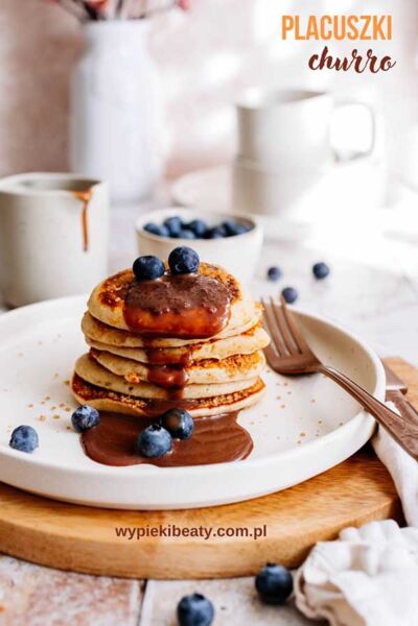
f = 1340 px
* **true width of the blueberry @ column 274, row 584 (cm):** 1.6
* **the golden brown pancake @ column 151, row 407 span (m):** 0.088
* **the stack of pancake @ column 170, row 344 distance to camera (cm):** 63.3
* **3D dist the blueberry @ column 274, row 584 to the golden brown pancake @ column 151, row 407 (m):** 0.127
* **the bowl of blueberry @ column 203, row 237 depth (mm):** 827
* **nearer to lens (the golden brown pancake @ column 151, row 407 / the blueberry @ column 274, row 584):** blueberry
